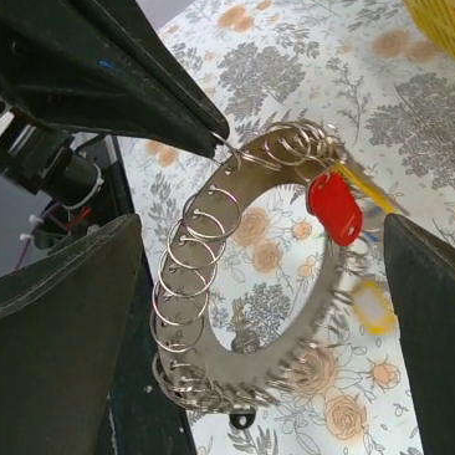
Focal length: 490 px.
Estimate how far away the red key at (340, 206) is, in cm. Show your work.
Actual size ≈ 1.7 cm
Edges: (318, 218), (354, 199)
Size in pixels = √((354 - 318)² + (218 - 199)²) = 41 px
Distance = focal length · actual size / size in pixels = 490 · 1.7 / 41 = 20.3 cm
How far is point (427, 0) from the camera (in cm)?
37.7
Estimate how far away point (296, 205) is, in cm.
44.8
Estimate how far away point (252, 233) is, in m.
0.46
